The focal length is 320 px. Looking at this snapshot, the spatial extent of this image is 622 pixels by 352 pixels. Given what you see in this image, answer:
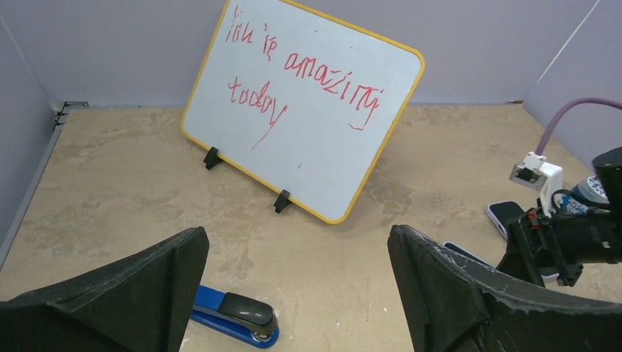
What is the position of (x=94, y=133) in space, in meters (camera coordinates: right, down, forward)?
(-0.400, -0.083, 0.563)

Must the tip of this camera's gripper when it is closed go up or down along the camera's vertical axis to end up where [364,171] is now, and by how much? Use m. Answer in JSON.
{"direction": "up", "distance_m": 0.036}

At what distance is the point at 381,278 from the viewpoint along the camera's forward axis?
463mm

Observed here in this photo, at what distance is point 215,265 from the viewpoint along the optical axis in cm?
43.7

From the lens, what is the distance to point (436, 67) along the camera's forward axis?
759mm

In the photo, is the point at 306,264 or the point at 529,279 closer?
the point at 529,279

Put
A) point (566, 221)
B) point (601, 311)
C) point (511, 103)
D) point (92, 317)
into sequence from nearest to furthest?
point (601, 311) < point (92, 317) < point (566, 221) < point (511, 103)

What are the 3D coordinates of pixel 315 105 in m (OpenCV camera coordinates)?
(0.000, -0.112, 0.480)

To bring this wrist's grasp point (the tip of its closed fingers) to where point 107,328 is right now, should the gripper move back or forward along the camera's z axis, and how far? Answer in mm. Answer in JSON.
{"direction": "back", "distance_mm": 70}

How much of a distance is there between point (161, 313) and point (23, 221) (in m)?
0.485

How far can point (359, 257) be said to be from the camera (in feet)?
1.576

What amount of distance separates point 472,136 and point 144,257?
787 millimetres

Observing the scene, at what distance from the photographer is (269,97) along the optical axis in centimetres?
50.6

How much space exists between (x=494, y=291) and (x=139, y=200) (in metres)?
0.521

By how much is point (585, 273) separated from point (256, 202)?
0.568 metres

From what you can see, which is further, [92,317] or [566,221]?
[566,221]

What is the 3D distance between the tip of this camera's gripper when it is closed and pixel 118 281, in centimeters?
7.9

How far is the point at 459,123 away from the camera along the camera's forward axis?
0.776 meters

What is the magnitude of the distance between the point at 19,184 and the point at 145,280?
0.554 metres

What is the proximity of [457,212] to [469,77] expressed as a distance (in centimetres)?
41.7

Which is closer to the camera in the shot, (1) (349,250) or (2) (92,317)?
(2) (92,317)

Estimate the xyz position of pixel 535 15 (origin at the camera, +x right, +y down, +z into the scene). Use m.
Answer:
(0.503, -0.374, 0.712)

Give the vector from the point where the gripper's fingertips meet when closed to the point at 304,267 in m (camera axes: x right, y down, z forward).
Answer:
(-0.008, 0.103, 0.308)

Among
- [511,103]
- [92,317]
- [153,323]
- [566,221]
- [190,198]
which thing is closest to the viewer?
[92,317]

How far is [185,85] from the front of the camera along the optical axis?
0.647 m

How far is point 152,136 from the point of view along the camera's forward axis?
22.94 inches

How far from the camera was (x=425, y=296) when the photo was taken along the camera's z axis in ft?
0.360
